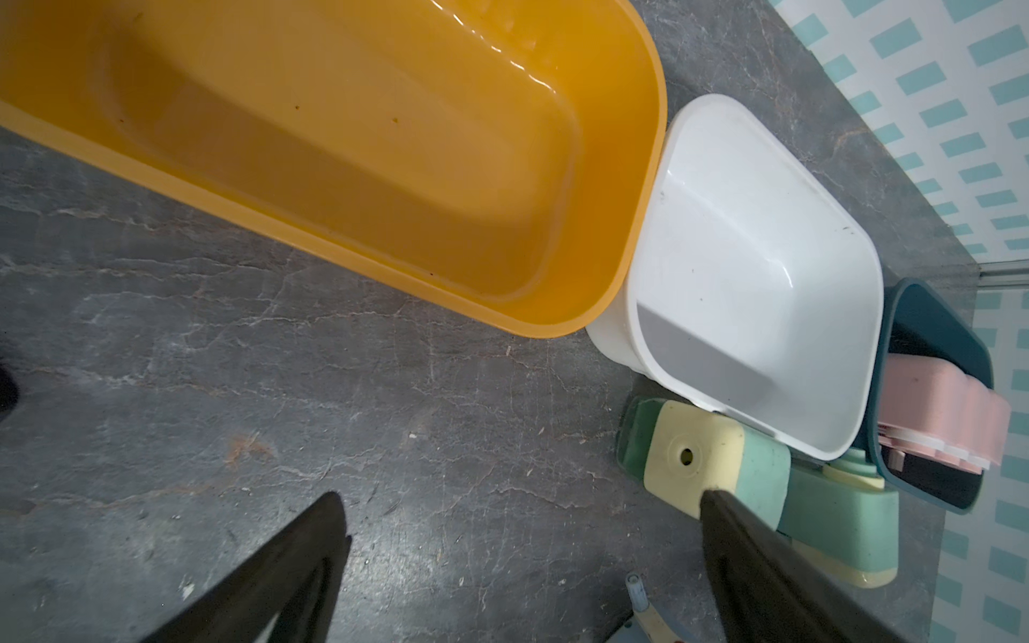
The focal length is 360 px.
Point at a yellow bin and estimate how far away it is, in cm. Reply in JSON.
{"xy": [434, 141], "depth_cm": 19.7}
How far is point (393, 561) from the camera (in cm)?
19.0
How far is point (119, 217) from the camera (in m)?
0.146
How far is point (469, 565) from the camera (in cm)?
20.7
